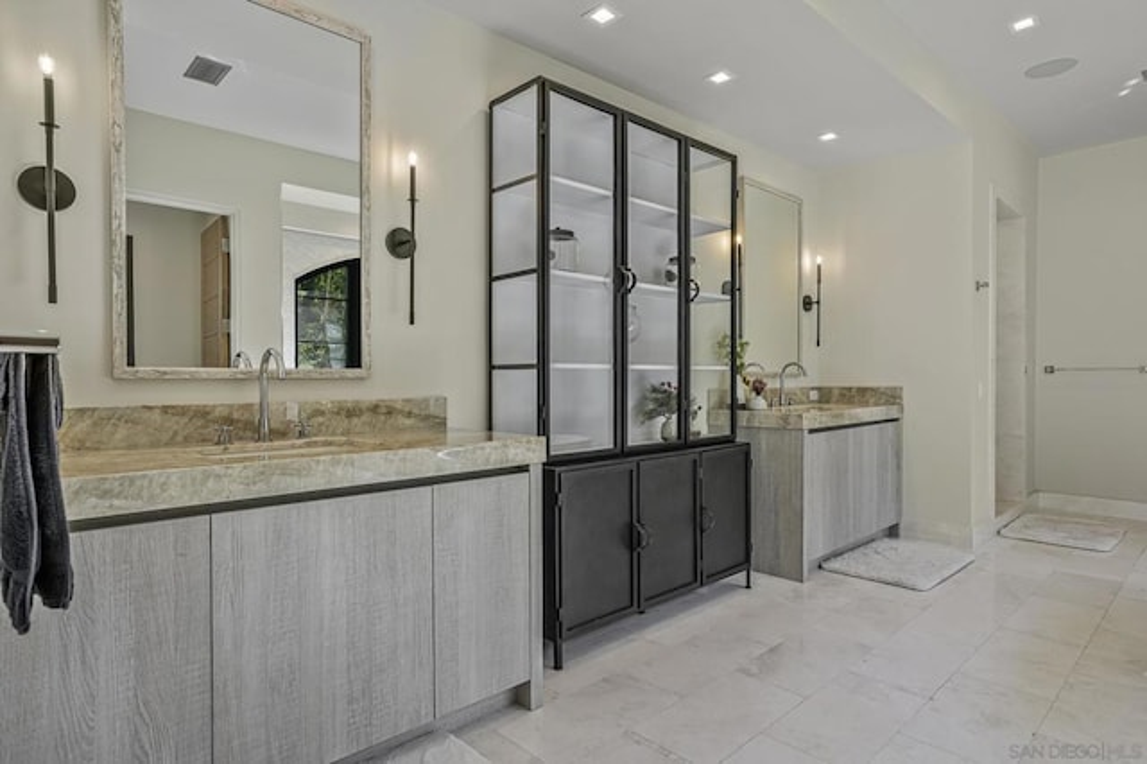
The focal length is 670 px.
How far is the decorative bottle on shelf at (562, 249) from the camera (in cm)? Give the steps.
Endpoints: (564, 227), (564, 270)
True span ≈ 18.8 cm
Span in pixels = 270 − 227 = 43 px
Distance from the camera = focal length × true span ÷ span in pixels = 670 × 18.8 ÷ 43 = 292.9 cm
